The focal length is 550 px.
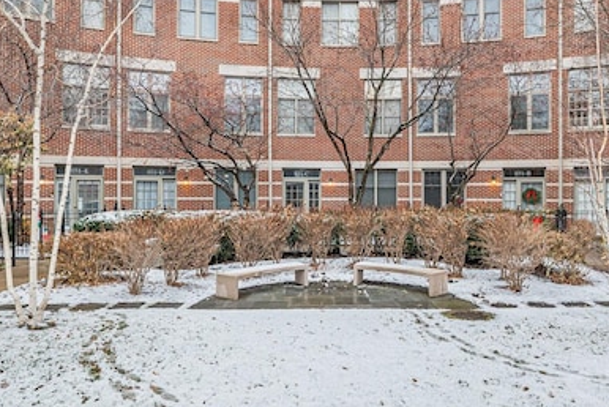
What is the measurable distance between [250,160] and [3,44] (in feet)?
27.9

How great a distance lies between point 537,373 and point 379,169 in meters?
17.9

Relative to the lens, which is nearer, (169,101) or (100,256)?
(100,256)

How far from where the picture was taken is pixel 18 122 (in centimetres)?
1288

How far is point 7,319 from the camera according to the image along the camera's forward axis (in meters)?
8.34

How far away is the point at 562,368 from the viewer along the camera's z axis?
18.9ft

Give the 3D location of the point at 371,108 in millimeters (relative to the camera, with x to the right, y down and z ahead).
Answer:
(2834, -4023, 22812)

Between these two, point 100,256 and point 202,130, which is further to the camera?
point 202,130

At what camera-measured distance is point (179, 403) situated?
5.14 meters

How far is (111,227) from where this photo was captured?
48.5ft

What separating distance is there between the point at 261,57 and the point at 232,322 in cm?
1687

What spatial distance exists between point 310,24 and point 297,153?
5403 millimetres

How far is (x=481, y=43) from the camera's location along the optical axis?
20.2m

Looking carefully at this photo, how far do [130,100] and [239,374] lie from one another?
17980 millimetres

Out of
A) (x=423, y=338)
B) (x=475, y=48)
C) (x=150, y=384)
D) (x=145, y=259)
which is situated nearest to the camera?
(x=150, y=384)

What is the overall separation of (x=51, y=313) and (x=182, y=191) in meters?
13.8

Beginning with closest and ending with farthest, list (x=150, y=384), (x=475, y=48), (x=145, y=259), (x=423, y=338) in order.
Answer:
(x=150, y=384) < (x=423, y=338) < (x=145, y=259) < (x=475, y=48)

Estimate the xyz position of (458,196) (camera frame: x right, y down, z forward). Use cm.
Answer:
(612, -30, 2163)

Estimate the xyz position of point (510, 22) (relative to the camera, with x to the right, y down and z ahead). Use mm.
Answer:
(8350, -7314, 21328)

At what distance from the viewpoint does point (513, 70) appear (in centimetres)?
2114

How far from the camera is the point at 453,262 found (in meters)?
11.6

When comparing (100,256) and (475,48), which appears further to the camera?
(475,48)

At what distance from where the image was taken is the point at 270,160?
2281 centimetres
